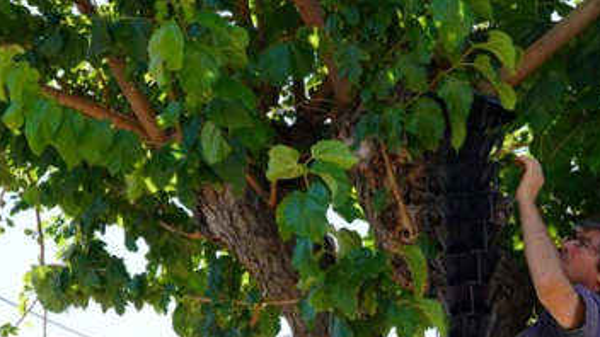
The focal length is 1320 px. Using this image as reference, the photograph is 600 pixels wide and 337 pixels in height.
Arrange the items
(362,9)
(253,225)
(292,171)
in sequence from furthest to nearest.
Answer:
1. (253,225)
2. (362,9)
3. (292,171)

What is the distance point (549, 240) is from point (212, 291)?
261 centimetres

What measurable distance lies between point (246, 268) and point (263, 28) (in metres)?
1.09

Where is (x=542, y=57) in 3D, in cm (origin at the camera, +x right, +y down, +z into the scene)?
(85, -39, 459)

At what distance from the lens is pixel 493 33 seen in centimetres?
407

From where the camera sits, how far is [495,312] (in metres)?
4.50

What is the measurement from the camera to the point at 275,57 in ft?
14.9

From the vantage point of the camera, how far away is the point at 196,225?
19.4ft

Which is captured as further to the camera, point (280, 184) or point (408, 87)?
point (280, 184)

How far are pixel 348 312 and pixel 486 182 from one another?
26.6 inches

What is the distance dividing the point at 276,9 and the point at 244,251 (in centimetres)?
105

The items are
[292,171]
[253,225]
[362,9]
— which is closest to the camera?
[292,171]

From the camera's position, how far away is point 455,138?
4227mm

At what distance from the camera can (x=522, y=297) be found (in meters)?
4.79

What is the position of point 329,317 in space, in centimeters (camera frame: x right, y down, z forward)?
(12, 60, 534)

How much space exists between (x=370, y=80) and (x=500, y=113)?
1.51ft

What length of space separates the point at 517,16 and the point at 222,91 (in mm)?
1290

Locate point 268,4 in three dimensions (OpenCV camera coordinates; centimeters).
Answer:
(-12, -66, 543)

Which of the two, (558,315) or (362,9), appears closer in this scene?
(558,315)

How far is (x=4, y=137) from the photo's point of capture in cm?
533

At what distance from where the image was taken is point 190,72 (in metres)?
3.82

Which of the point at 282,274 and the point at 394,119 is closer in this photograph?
the point at 394,119

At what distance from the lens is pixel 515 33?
467cm
